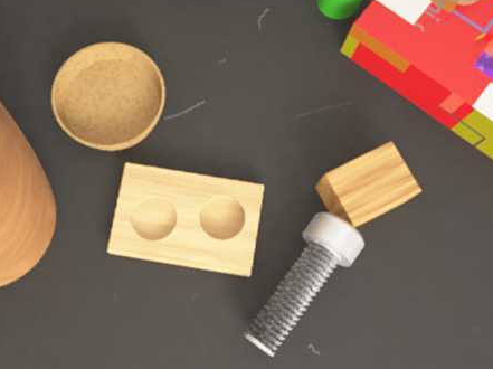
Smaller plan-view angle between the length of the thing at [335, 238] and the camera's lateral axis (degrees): 54
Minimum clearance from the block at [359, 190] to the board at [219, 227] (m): 0.025
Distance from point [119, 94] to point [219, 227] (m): 0.081
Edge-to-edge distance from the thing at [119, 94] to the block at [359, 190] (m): 0.079
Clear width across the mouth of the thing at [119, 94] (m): 0.050
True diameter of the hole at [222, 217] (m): 0.021
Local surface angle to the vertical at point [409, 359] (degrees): 90
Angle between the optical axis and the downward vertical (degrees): 16
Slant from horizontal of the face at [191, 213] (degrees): 0
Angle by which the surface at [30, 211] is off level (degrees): 86
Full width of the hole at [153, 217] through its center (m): 0.021
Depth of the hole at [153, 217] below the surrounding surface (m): 0.003
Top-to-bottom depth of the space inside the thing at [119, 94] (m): 0.010
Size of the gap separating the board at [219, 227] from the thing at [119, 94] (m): 0.007
